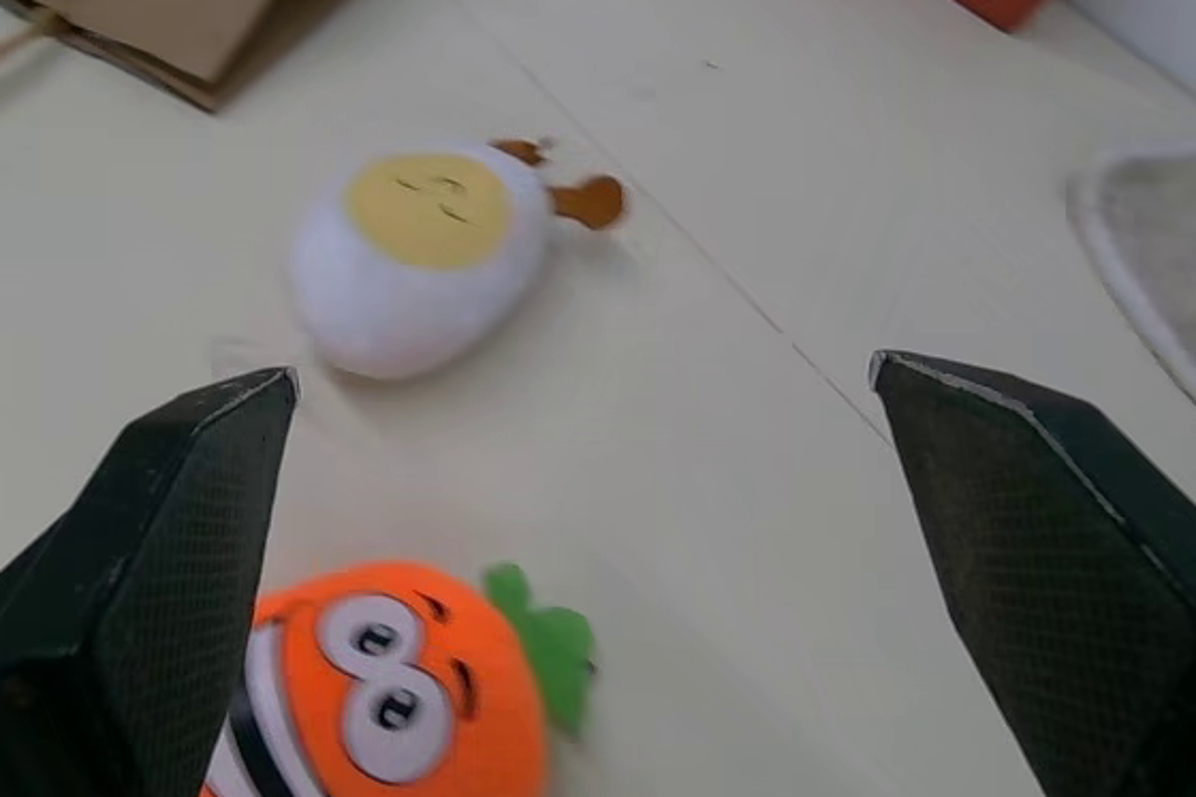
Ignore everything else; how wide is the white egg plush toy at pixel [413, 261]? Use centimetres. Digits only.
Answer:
6.0
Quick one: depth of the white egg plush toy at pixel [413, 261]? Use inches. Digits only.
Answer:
9.1
